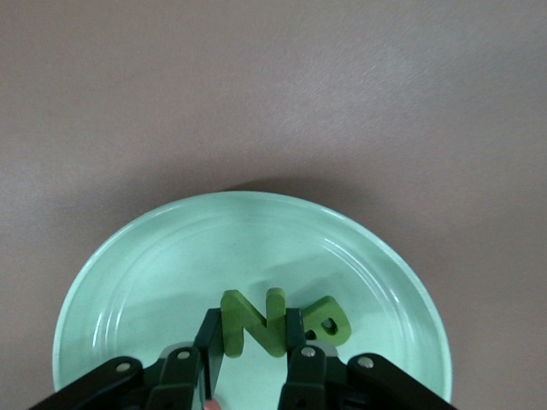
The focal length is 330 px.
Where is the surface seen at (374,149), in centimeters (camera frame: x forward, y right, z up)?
(16.5, 5.0, 2.8)

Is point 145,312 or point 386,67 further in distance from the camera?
point 145,312

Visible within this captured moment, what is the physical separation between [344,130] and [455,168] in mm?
59

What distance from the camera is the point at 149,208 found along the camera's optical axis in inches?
6.94

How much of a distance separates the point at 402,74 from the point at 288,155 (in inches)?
2.64

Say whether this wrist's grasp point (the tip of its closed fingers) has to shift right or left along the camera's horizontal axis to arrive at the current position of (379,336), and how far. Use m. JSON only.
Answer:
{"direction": "right", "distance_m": 0.066}

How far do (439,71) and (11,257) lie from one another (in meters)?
0.25

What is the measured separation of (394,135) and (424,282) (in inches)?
3.12

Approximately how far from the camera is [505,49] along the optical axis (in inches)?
6.05

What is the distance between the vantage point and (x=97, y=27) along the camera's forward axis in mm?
161

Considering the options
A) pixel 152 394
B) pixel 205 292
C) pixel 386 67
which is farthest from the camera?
pixel 205 292

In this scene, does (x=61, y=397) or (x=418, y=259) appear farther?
(x=418, y=259)

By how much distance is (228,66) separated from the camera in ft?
0.53

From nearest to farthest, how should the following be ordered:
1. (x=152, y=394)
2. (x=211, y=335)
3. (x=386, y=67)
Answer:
(x=152, y=394), (x=211, y=335), (x=386, y=67)

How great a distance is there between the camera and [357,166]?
16.7 centimetres

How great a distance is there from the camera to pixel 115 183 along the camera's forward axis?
175 millimetres

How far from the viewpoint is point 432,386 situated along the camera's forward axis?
16.2 centimetres

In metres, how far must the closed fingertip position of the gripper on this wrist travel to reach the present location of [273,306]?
0.02

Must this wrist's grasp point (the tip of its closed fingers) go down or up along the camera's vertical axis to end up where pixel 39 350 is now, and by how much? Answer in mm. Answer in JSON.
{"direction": "down", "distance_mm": 26}

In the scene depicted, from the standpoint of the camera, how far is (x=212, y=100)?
165 millimetres

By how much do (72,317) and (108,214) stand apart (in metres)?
0.05

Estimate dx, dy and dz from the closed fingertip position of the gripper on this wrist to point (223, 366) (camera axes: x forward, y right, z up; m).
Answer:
(0.022, -0.018, -0.031)

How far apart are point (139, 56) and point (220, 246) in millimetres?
103

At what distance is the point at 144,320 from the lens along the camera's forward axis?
183mm

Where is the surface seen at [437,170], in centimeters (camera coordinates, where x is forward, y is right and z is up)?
(16.5, 8.1, 1.8)

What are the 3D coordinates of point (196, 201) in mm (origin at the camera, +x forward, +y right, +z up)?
(149, -36, 2)
